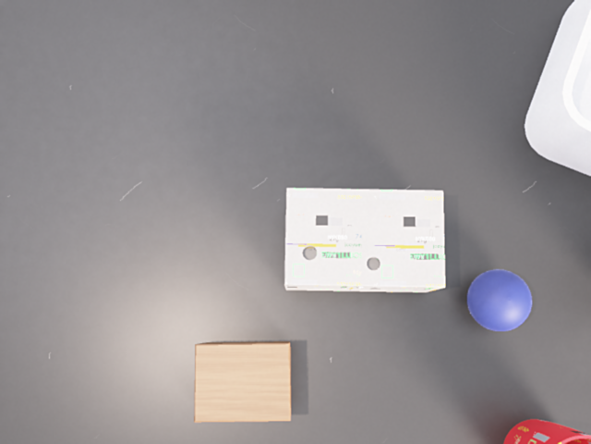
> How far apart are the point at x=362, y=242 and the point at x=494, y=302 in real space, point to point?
92 mm
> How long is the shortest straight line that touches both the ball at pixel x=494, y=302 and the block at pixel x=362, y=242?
24 mm
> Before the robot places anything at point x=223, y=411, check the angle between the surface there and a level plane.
0°
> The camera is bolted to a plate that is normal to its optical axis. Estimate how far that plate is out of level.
9°
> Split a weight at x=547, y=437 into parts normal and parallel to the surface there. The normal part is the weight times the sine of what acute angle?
0°
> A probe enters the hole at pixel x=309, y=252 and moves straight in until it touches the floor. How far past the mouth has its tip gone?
6 mm
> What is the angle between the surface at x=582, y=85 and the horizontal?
0°
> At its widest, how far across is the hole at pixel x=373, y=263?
8 mm
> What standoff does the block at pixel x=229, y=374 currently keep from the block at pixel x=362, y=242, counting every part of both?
34 mm
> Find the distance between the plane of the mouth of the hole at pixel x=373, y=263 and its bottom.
6 mm
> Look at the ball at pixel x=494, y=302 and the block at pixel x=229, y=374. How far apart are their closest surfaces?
118 mm
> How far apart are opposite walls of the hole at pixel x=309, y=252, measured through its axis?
9 mm
